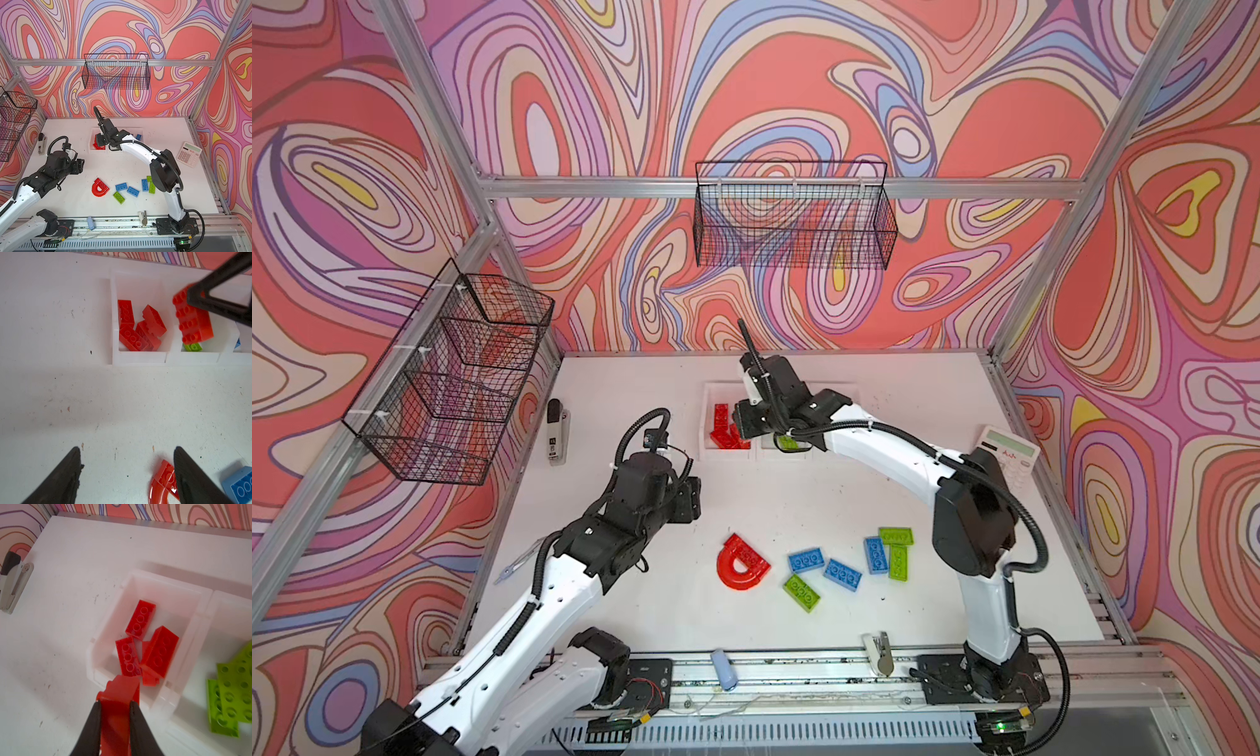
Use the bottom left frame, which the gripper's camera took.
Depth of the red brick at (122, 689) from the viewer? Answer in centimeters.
Approximately 9.6 centimeters.
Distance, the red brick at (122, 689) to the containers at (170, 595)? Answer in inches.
Roughly 6.6 inches in a straight line.
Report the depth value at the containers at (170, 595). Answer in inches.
It's about 8.8 inches away.
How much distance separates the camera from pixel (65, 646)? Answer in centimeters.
Depth: 29.9 centimeters.
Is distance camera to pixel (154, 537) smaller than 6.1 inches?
no
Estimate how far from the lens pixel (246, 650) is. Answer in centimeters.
Close to 21.1 centimeters.
